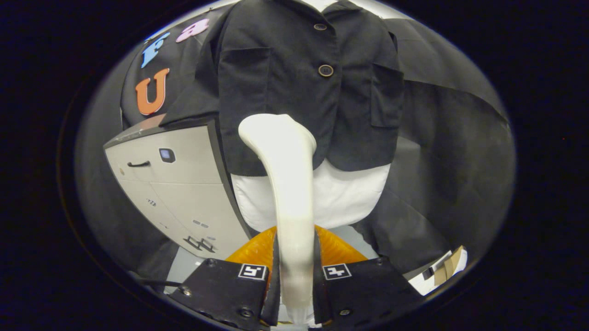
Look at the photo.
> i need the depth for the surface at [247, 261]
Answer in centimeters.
around 7.3 centimeters
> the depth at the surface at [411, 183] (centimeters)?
around 72.4 centimeters
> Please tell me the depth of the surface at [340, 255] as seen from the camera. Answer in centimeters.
around 8.3 centimeters
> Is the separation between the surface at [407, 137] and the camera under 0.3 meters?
no
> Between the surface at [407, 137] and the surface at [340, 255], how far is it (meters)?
around 0.949 meters
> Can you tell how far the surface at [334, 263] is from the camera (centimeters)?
around 7.6 centimeters
